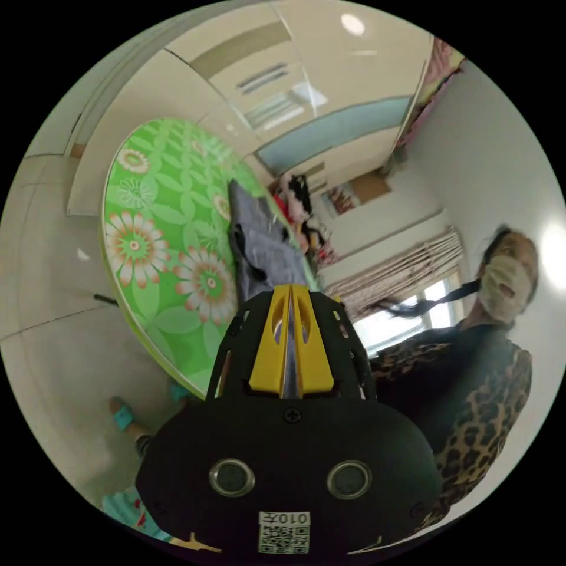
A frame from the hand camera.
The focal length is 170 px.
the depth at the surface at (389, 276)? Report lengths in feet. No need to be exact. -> 6 feet
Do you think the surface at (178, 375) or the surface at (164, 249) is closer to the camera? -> the surface at (178, 375)
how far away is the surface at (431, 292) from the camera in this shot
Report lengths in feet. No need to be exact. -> 7 feet
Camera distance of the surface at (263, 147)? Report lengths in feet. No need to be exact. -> 3 feet
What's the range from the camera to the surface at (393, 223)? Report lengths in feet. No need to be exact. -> 6 feet
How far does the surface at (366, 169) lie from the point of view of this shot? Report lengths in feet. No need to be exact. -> 5 feet
